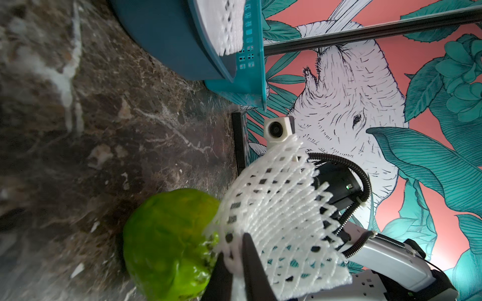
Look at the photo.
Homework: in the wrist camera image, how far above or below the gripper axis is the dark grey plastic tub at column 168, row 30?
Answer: Moving 10.2 cm up aligns it.
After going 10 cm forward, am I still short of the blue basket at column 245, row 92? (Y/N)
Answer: Y
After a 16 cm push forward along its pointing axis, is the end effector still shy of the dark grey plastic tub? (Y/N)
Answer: N
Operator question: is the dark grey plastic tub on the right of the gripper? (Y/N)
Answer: N
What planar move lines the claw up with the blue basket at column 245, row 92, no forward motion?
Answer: Jog 1.4 cm right and 3.6 cm up.
